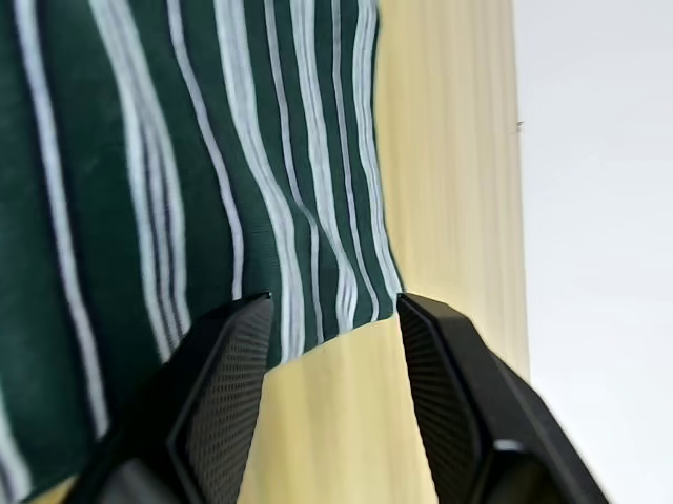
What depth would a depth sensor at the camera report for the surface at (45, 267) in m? 0.066
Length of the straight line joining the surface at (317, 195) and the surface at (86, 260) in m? 0.086
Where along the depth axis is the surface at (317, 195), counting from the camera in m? 0.137
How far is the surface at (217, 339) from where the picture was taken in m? 0.069
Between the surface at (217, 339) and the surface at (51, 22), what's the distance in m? 0.077
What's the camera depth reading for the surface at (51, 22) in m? 0.066
